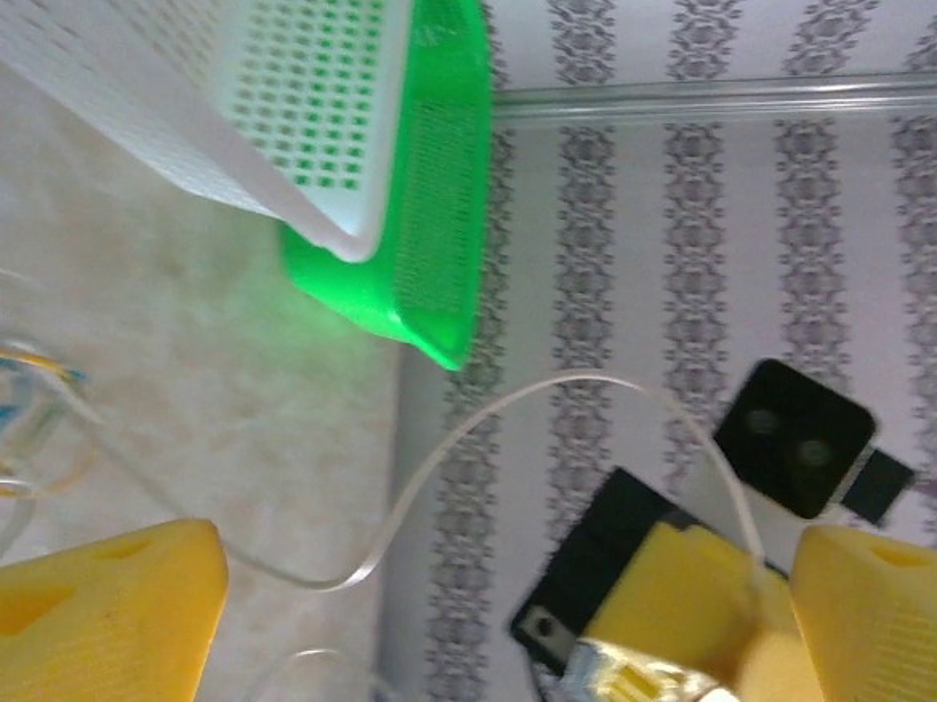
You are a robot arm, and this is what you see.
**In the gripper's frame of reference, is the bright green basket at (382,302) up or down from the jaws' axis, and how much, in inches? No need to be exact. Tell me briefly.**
Move the gripper 4 in down.

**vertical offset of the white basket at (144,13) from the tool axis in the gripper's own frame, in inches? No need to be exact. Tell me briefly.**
Move the gripper 3 in up.

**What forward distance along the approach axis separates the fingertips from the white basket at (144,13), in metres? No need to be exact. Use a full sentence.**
The approach-axis offset between the TCP and the white basket at (144,13) is 0.28 m.

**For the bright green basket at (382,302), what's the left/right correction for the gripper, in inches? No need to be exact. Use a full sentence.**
The sideways correction needed to align the end effector with the bright green basket at (382,302) is 3 in left.

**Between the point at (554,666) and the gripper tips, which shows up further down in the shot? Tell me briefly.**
The point at (554,666) is further down in the shot.

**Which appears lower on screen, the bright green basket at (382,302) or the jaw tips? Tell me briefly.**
The jaw tips are lower in the photo.

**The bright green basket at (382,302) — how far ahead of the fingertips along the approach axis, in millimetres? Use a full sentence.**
The forward offset of the bright green basket at (382,302) from the gripper's fingertips along the tool axis is 312 mm.

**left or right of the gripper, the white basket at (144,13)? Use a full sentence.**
Relative to the end effector, the white basket at (144,13) falls on the left.

